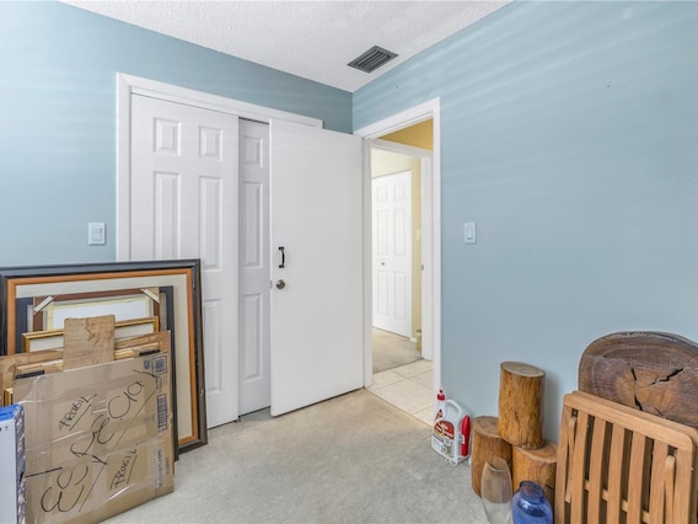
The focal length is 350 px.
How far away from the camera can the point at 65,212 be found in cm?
187

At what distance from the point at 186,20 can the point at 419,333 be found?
3.40 metres

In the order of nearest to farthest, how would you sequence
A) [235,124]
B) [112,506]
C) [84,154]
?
[112,506] < [84,154] < [235,124]

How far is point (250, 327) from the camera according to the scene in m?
2.50

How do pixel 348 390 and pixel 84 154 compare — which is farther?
pixel 348 390

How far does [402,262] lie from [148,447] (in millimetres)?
3230

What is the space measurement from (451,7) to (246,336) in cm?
236

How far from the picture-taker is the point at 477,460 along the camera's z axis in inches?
67.0

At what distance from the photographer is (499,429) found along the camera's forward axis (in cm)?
166

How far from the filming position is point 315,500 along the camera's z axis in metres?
1.65

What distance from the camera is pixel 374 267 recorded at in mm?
4818

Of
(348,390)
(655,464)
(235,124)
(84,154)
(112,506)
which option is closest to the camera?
(655,464)

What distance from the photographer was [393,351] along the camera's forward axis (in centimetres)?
391

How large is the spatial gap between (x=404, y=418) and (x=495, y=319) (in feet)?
3.29

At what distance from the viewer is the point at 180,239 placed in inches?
85.8

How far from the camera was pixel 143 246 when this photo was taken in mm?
2060

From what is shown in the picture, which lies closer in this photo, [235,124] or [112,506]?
[112,506]

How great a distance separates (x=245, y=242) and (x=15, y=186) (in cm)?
119

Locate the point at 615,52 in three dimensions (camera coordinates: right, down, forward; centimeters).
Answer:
(113, -89, 145)

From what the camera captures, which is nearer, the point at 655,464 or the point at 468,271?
the point at 655,464

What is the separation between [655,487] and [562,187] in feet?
3.97

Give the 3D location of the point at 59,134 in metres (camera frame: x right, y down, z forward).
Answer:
(-1.50, -0.66, 1.85)

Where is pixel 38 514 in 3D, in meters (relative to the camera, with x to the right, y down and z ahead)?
(-1.26, 1.03, 1.45)
